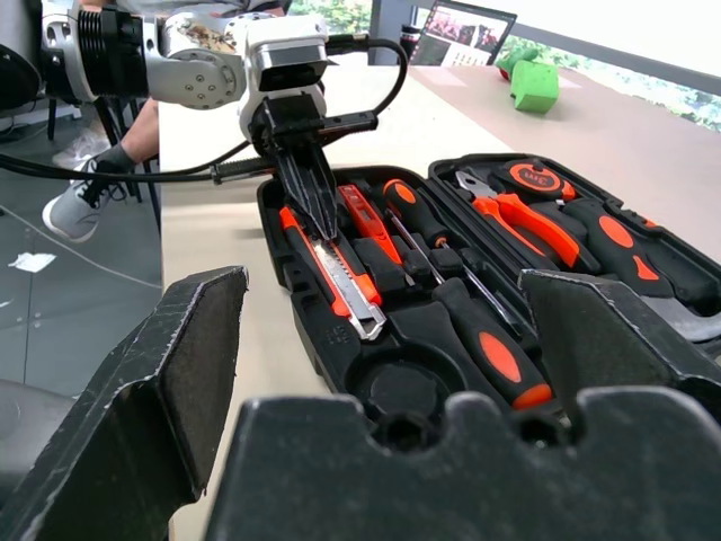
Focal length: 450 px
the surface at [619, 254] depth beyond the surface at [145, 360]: 10 inches
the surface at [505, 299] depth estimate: 11 inches
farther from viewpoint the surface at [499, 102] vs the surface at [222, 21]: The surface at [499, 102]
